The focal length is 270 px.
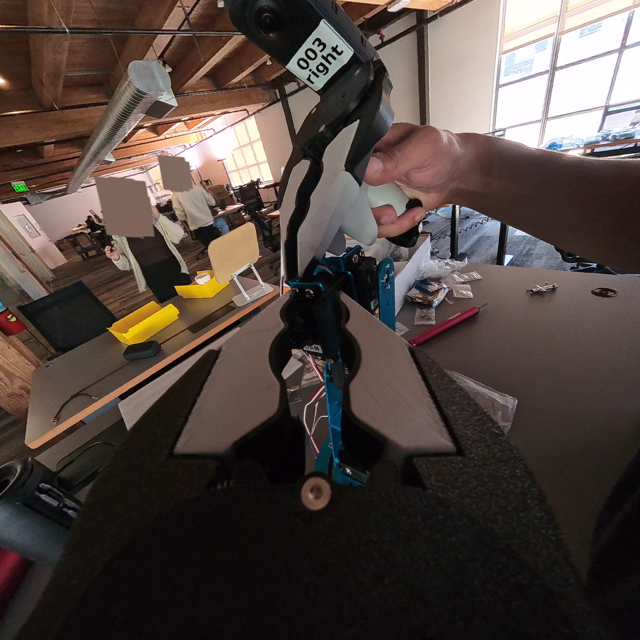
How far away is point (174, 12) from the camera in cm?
337.8

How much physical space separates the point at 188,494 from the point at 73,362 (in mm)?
1885

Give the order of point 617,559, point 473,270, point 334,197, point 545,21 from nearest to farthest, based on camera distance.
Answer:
1. point 334,197
2. point 617,559
3. point 473,270
4. point 545,21

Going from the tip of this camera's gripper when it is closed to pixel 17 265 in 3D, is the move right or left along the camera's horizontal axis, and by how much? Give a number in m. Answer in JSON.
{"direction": "left", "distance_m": 5.003}

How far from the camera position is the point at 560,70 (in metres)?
4.18

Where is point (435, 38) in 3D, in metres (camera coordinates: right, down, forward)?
(2.026, -4.918, 4.697)

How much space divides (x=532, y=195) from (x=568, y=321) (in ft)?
1.12

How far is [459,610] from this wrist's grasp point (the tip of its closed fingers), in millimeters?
129

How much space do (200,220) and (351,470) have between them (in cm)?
414.5

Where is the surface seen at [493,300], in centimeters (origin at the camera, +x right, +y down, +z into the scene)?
(37.1, -4.2, 57.4)

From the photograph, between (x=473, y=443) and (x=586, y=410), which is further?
(x=586, y=410)

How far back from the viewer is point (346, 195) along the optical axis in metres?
0.15

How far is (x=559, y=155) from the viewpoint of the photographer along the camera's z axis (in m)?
0.24

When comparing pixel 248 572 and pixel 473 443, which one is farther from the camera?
pixel 473 443

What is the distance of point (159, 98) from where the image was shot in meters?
3.59

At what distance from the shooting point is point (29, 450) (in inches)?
84.57

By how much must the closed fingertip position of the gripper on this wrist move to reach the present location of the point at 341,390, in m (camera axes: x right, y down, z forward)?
(0.018, 0.075, 0.077)

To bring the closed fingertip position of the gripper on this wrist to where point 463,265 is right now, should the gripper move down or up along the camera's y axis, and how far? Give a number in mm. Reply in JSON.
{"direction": "up", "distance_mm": 128}

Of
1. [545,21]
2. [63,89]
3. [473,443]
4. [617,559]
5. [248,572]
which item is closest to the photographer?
[248,572]

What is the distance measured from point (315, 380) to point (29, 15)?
5.39 metres

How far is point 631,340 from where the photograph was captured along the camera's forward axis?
412mm

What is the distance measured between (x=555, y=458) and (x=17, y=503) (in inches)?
21.57

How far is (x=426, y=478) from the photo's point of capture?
0.06m

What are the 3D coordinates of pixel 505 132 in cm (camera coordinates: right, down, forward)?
(338.5, -341.5, 489.1)

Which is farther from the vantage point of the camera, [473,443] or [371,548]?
[473,443]

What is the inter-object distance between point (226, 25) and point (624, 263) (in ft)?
18.87

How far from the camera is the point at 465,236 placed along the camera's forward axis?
341.3 cm
